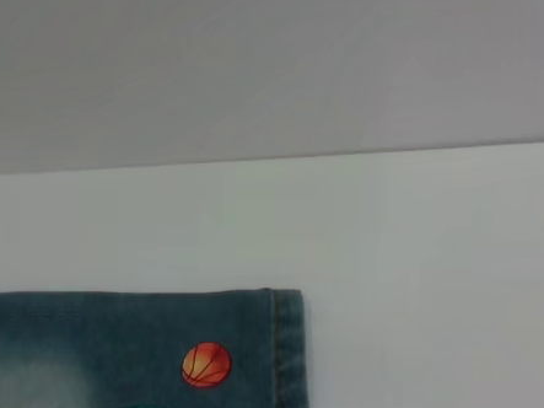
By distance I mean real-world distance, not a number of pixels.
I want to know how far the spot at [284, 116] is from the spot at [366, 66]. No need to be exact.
65 millimeters
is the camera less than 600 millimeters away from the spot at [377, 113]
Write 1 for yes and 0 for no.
1
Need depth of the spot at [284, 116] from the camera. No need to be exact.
474 millimeters
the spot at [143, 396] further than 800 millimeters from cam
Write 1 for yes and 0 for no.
0
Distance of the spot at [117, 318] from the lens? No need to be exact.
412 millimeters
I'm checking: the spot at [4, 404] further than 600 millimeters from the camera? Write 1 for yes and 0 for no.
0
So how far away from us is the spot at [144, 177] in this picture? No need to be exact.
531 millimeters
